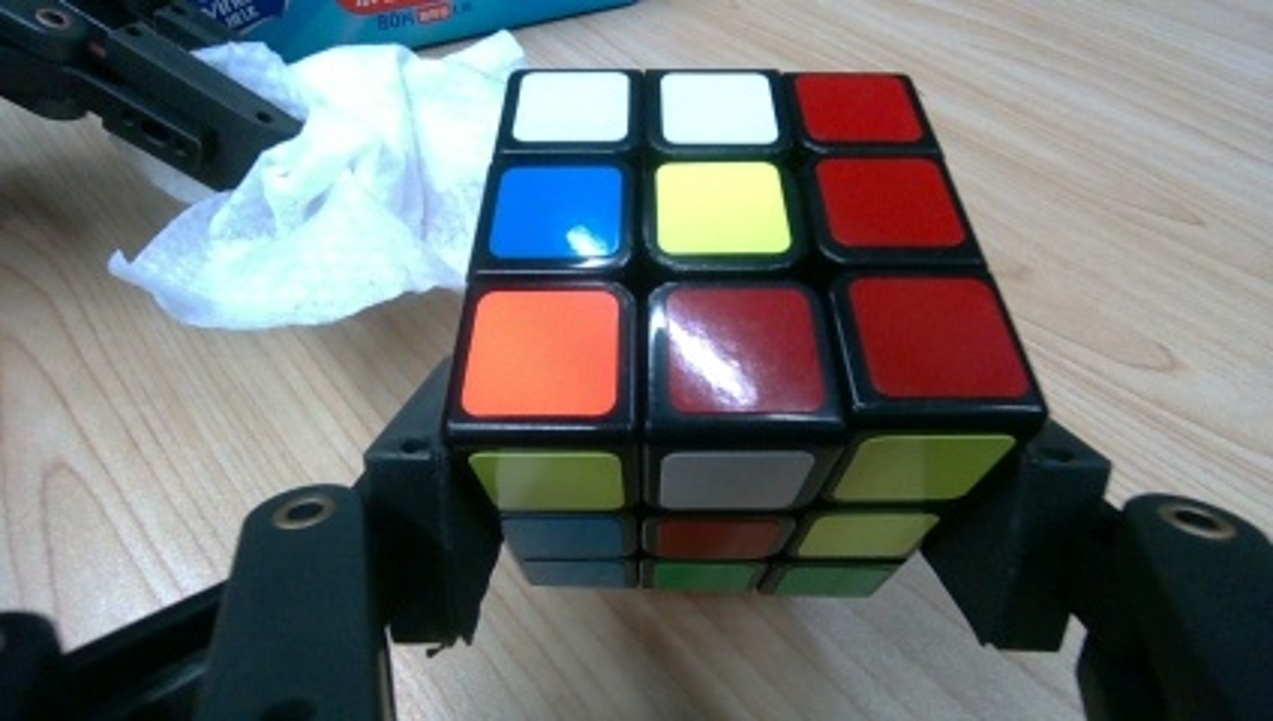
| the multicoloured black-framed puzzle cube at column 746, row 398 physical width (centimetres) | 5.0 |
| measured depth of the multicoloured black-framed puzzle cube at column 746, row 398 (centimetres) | 5.5 |
